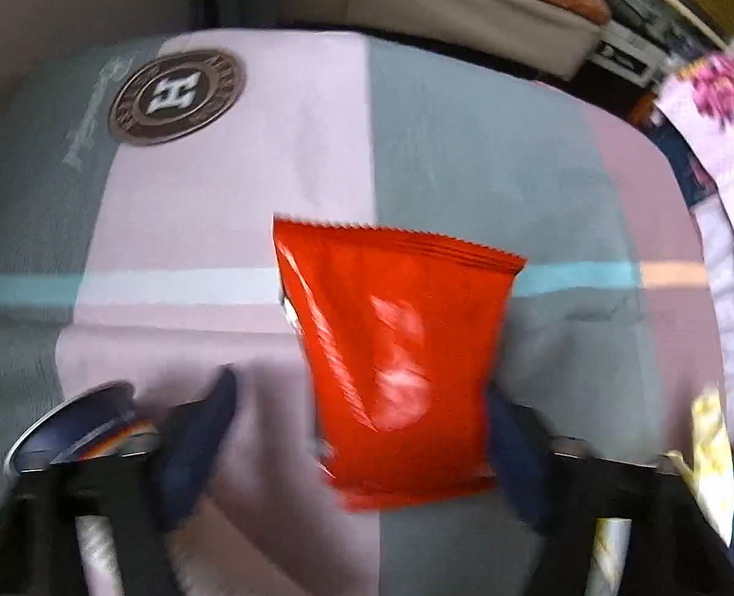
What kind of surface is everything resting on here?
Things are resting on a soft cloth with large grey-green and pale pink blocks and a stripe across it.

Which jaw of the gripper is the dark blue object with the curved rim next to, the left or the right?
Left

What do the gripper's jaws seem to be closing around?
A shiny red packet

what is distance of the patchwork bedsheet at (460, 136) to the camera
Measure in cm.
18.1 cm

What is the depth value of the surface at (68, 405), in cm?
7.7 cm

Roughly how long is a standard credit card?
A standard credit card is about 8.6 centimetres long.

